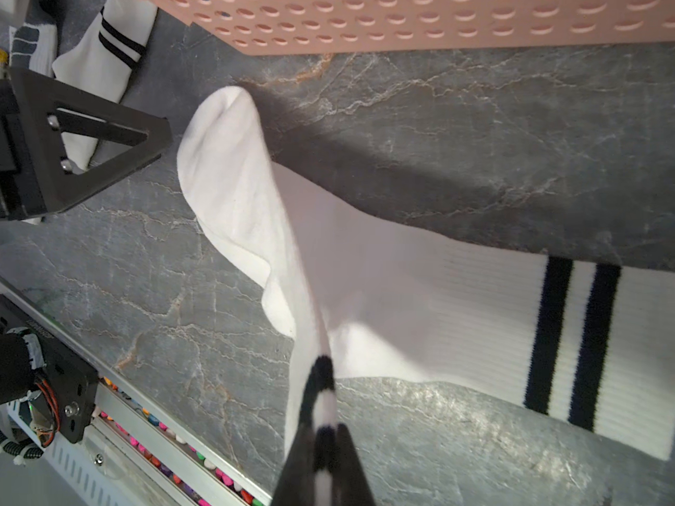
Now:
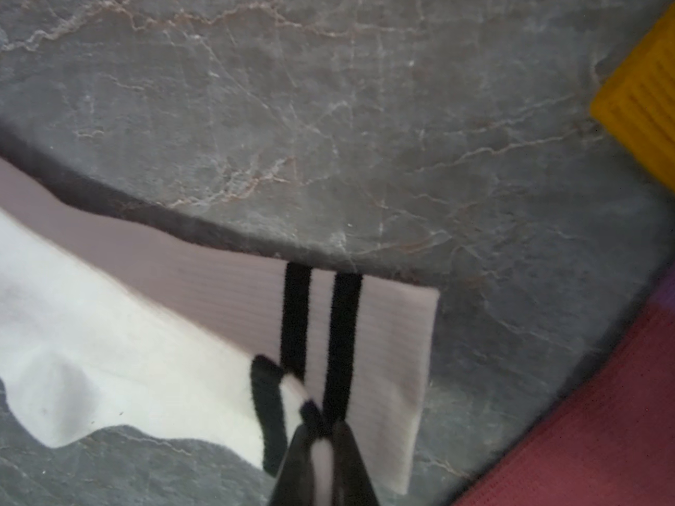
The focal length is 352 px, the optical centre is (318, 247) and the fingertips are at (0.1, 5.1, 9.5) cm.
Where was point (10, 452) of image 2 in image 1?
[268, 413]
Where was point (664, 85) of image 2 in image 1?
out of view
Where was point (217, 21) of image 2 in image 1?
[504, 87]
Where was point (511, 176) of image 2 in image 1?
out of view
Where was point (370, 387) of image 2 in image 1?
[627, 362]
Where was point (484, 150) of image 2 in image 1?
out of view
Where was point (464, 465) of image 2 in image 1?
out of view
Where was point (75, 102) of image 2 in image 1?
[378, 145]
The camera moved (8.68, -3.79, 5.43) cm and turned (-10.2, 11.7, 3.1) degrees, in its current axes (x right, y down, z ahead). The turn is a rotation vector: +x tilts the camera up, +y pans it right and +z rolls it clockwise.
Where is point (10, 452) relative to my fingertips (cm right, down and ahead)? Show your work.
Match in image 1: (268, 413)
Lens distortion: small
With the camera's turn undone = (268, 413) rotated by (10.2, -11.7, -3.1) degrees = (205, 352)
Parallax in x = 205 - 10 = 195 px
Pixels from centre = 205 - 318 = -113 px
Depth = (focal length * move right - pixels from centre * move ahead) / parallax = (352 * 8.68 - (-113) * 5.43) / 195 = (3055.36 - (-613.59)) / 195 = 3668.95 / 195 = 18.8 cm
Right of the camera: about -16.5 cm
Down from the camera: about 10.2 cm
Offset = (right, down, depth) - fingertips = (-16.5, 10.2, 18.8) - (0.1, 5.1, 9.5) = (-16.6, 5.1, 9.3) cm
Would the fingertips close on that exact spot? no
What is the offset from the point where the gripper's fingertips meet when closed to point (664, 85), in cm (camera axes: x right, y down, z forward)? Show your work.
Match in image 1: out of view, so can't triangulate
Depth by eye: about 8.9 cm
Right of the camera: about 8.8 cm
Down from the camera: about -3.8 cm
Offset = (right, down, depth) - fingertips = (8.8, -3.8, 8.9) - (0.1, 5.1, 9.5) = (8.7, -8.9, -0.6) cm
Would the fingertips close on that exact spot? no
